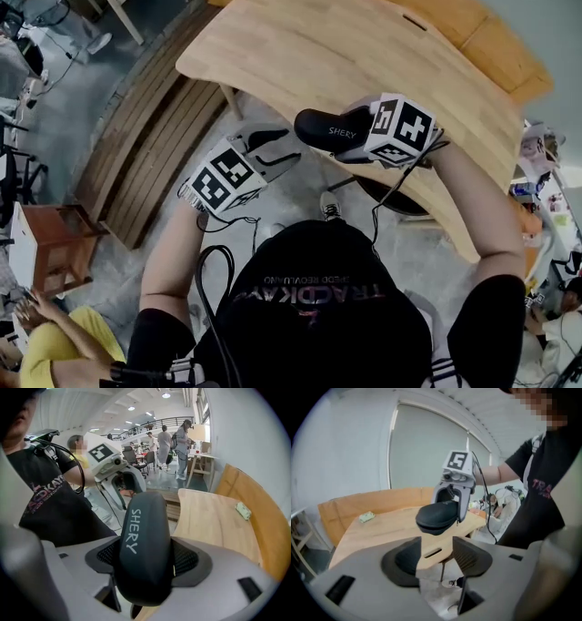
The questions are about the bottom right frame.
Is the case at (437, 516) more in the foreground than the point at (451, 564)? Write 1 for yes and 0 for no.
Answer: 1
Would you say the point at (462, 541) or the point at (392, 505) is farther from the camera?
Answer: point at (392, 505)
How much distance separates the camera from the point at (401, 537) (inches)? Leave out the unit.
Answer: 16.5
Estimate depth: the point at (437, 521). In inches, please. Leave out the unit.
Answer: 4.8
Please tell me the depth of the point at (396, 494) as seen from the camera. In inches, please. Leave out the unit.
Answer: 30.3
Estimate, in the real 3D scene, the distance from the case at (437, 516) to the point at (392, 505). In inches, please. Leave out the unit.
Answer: 33.2
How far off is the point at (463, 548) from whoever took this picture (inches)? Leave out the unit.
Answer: 2.7
